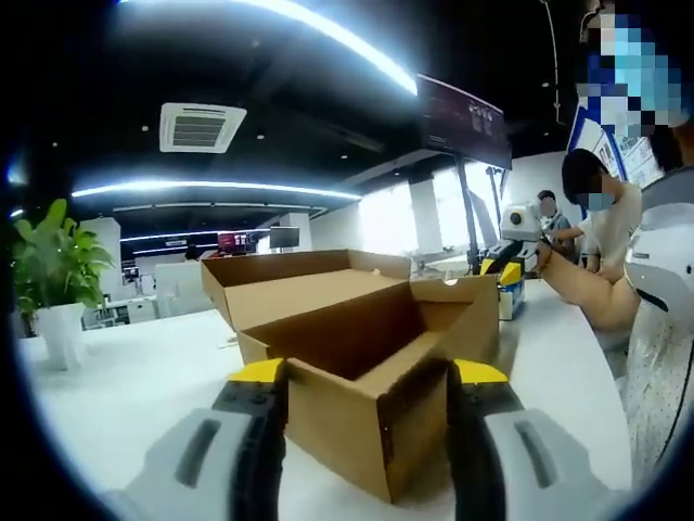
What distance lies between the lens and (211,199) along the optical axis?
4048 millimetres

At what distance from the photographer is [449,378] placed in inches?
3.89

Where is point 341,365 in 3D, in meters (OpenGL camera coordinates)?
(-0.025, -0.113, -0.237)

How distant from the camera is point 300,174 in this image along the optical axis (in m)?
4.04

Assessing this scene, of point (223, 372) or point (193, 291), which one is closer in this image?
point (223, 372)

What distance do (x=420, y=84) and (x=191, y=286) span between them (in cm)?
138.6

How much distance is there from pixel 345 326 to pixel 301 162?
3937 millimetres

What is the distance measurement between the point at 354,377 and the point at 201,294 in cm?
108.6

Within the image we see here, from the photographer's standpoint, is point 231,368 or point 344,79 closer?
point 231,368

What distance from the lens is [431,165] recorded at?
441.5 centimetres

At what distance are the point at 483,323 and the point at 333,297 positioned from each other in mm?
179

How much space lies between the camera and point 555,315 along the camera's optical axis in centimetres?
28.5

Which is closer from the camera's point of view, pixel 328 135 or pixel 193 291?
pixel 193 291

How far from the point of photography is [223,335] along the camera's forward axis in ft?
1.48

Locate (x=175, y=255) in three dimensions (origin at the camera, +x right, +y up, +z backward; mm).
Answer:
(-5002, 221, -4542)

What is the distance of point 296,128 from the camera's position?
2589mm

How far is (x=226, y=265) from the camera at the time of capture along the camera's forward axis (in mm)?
277

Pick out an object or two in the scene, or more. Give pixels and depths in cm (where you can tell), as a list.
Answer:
- brown cardboard shoe box (373, 375): 24.7 cm
- potted plant (50, 287)
- white bench (130, 380)
